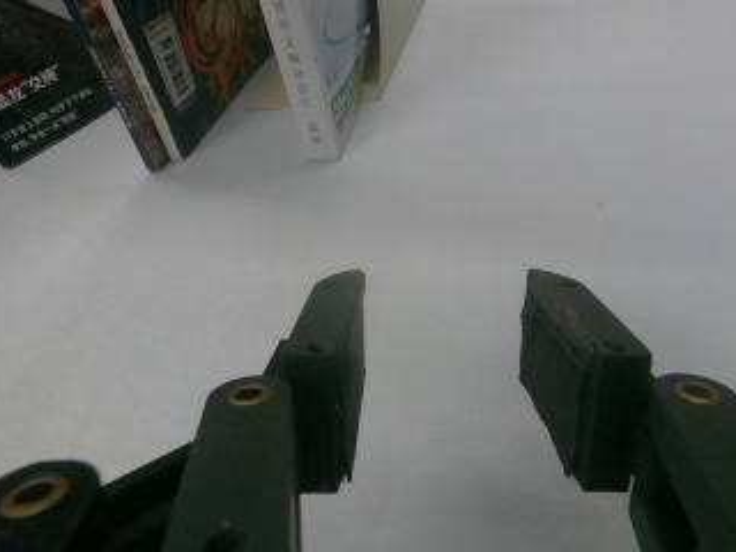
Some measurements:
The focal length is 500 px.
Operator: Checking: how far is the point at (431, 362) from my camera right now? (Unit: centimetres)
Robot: Around 15.2 cm.
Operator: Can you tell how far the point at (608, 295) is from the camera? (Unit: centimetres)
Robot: 15.2 cm, roughly.
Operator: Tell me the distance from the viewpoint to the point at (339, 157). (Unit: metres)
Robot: Approximately 0.233 m.
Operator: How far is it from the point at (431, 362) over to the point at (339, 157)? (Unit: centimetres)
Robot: My estimate is 11.9 cm.
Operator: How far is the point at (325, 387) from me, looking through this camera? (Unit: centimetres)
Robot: Somewhere near 7.3 cm.
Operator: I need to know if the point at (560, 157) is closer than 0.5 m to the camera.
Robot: Yes
